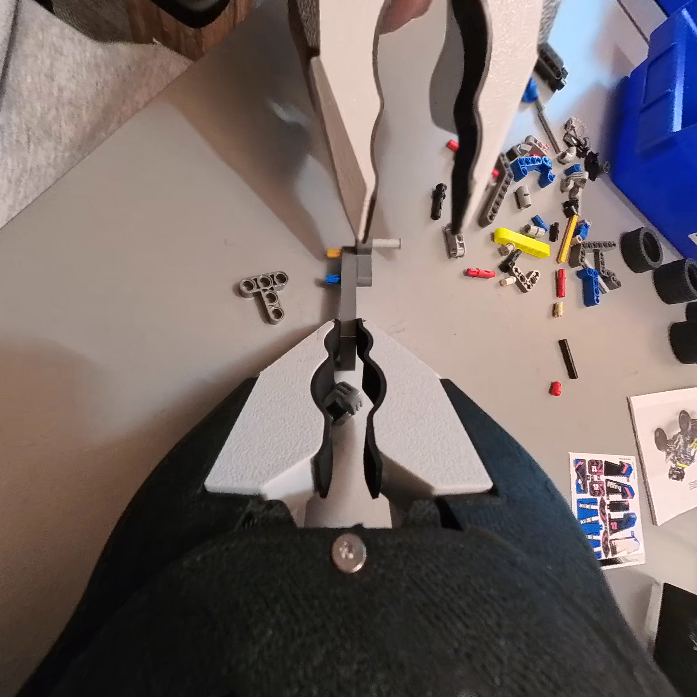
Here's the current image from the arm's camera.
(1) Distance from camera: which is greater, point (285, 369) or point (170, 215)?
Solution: point (170, 215)
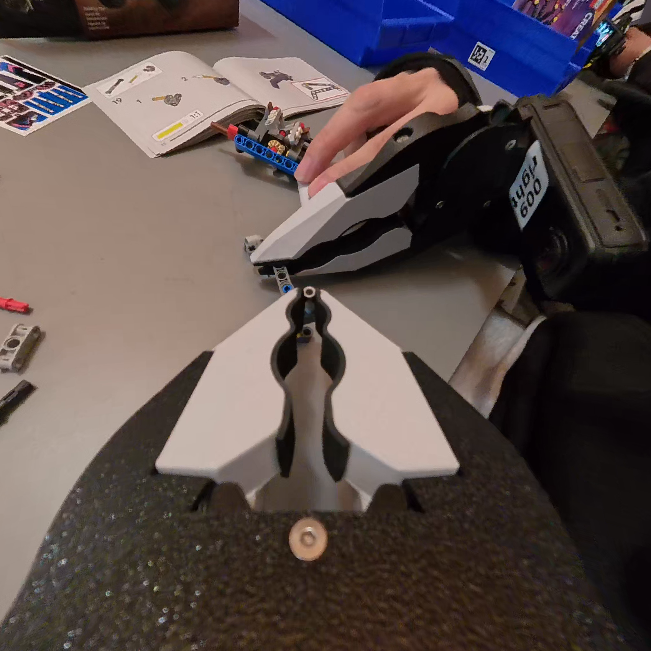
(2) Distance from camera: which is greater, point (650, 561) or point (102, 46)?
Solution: point (102, 46)
